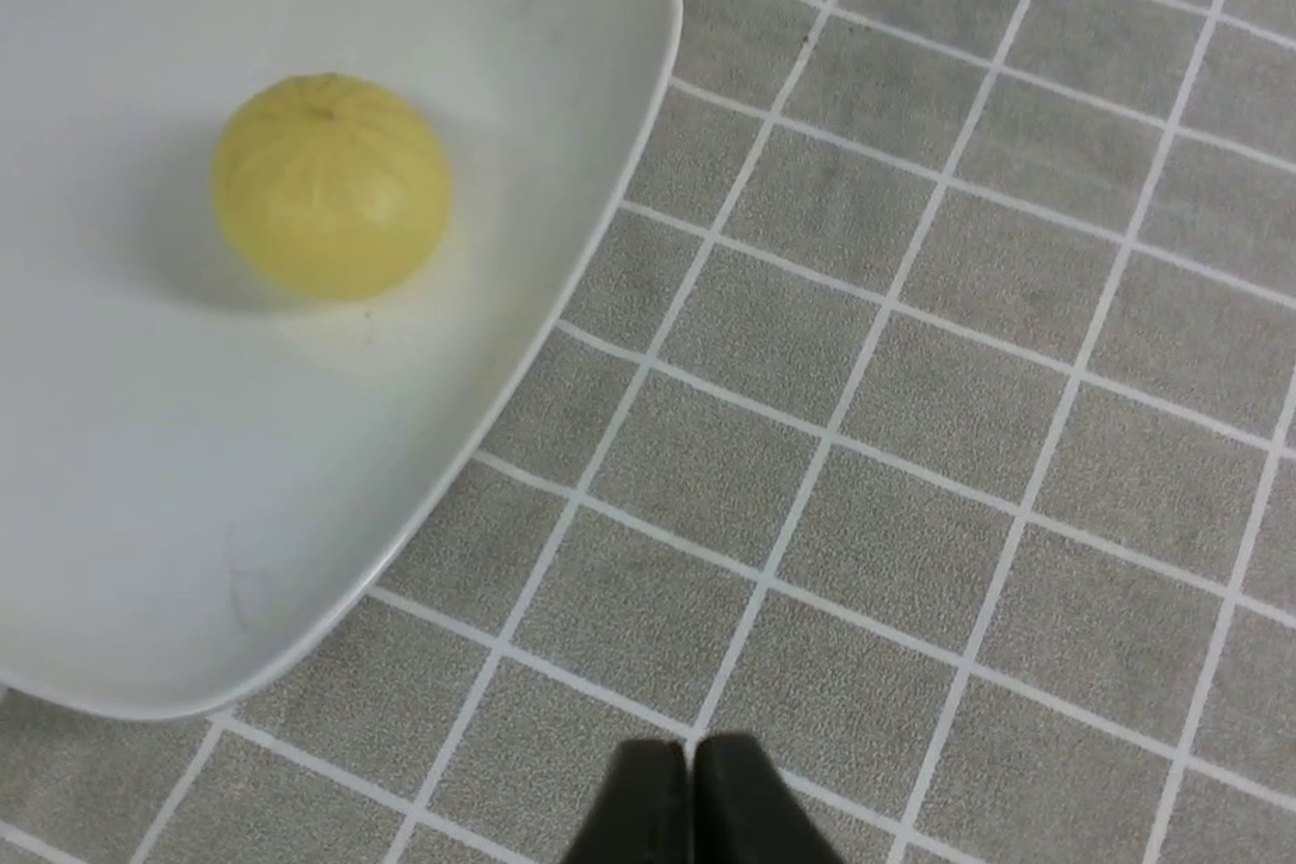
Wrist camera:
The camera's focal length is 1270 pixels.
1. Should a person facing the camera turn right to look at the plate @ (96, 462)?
yes
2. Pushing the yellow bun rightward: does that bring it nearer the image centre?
yes
